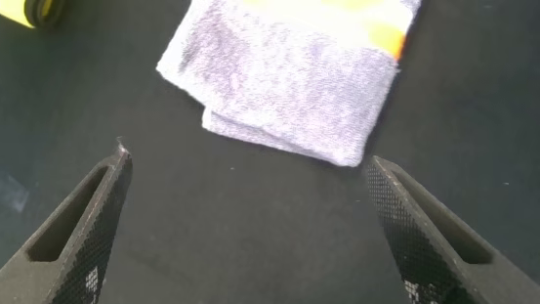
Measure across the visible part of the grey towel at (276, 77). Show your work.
Physical size ≈ 17.0 cm
Edge pixels: (168, 47), (381, 107)
Apparent size = sqrt((381 - 168)^2 + (107 - 47)^2) = 221 px
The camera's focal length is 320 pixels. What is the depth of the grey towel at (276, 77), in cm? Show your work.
Distance = focal length * physical size / apparent size = 320 * 17.0 / 221 = 24.6 cm
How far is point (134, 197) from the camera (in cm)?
31.2
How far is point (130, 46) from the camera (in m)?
0.306
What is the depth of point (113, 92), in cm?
31.0
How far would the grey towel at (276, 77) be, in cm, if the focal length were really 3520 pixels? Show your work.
Distance = focal length * physical size / apparent size = 3520 * 17.0 / 221 = 270.8 cm
